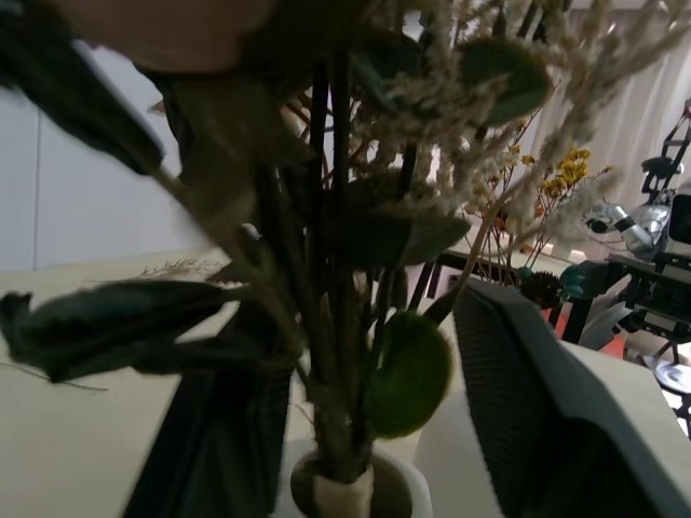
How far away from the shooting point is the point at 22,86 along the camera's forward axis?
65 mm

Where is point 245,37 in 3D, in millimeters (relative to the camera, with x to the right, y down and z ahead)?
(-15, -34, 64)

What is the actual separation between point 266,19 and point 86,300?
57 millimetres

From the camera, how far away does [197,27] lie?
6.0cm

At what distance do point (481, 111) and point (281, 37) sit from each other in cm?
4.0

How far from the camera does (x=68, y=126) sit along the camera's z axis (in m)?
0.07

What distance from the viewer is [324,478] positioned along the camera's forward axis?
11.2 cm

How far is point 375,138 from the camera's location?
0.280ft

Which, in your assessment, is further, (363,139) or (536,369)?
(363,139)

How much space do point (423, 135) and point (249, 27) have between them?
3.8cm

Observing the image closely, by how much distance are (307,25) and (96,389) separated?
0.41 metres

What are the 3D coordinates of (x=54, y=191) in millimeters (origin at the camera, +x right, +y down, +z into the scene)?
(-408, -98, 592)

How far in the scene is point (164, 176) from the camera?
0.08 metres

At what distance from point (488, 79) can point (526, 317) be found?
0.05 metres

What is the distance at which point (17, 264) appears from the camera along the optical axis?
22.83 inches

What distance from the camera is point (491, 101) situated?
0.269 ft

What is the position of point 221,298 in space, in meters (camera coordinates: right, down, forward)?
(-0.023, 0.007, 0.080)

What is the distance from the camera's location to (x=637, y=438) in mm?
64
